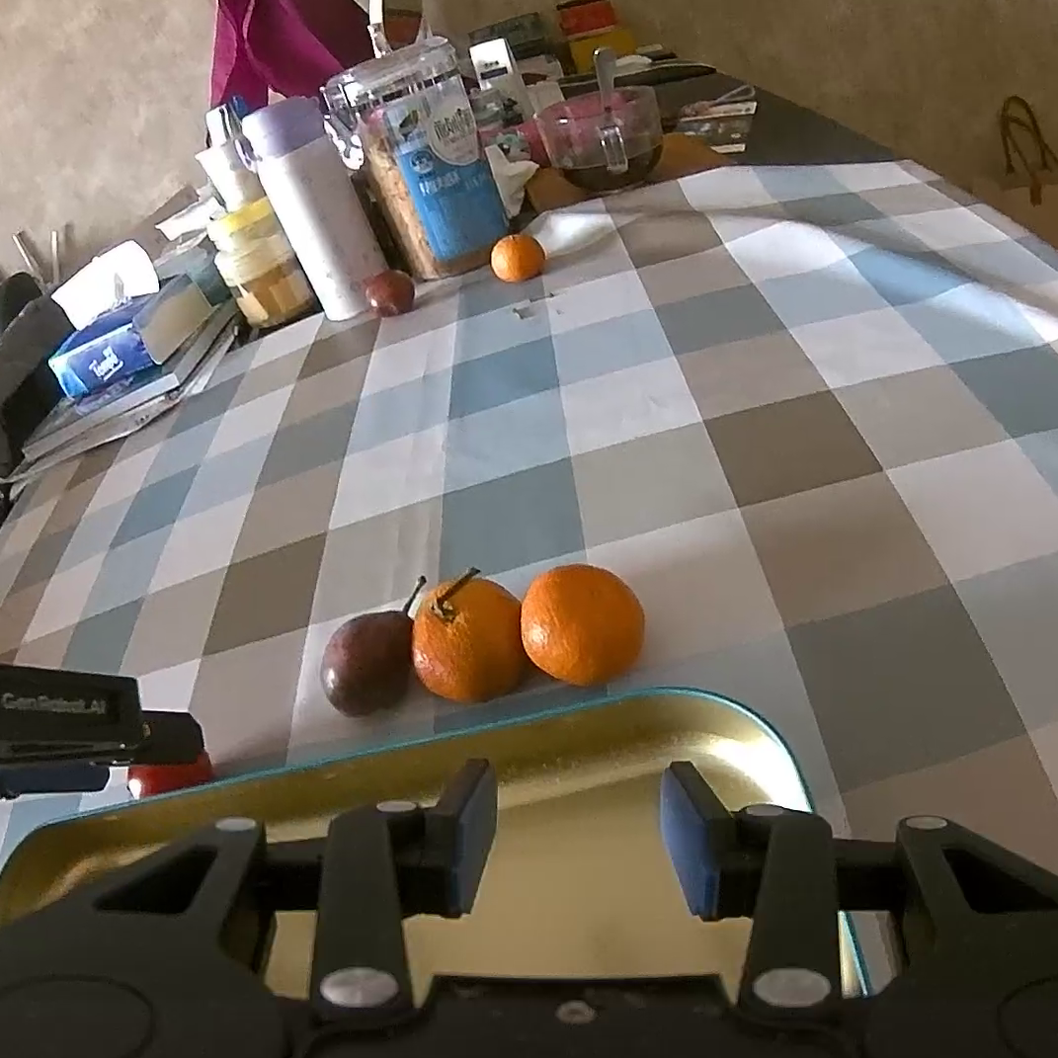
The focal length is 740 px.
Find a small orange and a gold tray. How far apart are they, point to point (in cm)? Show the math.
Small orange: pixel (580, 610), depth: about 22.9 cm
Gold tray: pixel (580, 896), depth: about 19.8 cm
Difference in the image plane: about 8.1 cm
Depth difference = 22.9 - 19.8 = 3.1 cm
Total distance = sqrt(difference in the image plane^2 + depth difference^2) = sqrt(8.1^2 + 3.1^2) = 8.7 cm
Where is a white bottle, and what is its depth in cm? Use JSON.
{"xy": [305, 178], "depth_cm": 45.4}
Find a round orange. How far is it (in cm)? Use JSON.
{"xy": [514, 258], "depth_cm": 47.4}
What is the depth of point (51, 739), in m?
0.145
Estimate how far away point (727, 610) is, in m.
0.254
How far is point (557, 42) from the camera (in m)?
1.190
